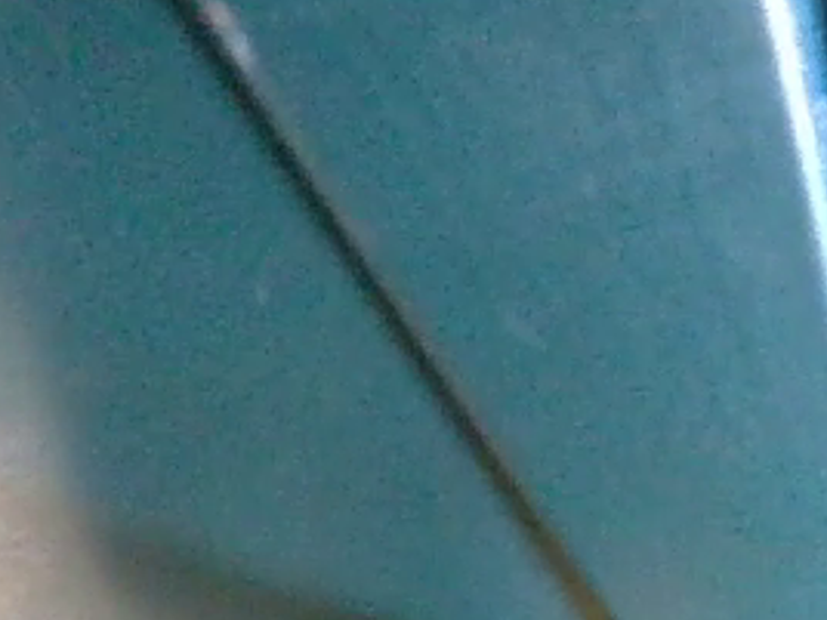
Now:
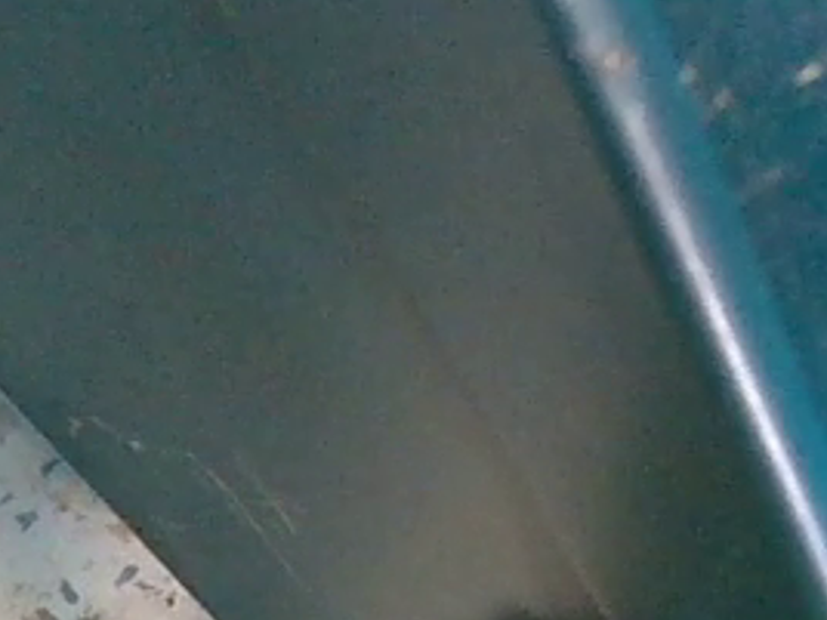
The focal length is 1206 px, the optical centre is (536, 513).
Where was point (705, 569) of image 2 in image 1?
moved
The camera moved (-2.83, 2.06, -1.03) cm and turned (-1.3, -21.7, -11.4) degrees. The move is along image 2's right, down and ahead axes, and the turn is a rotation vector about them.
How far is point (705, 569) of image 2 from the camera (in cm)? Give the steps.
In image 1: it moved, so can't triangulate
Depth by eye ≈ 6.5 cm
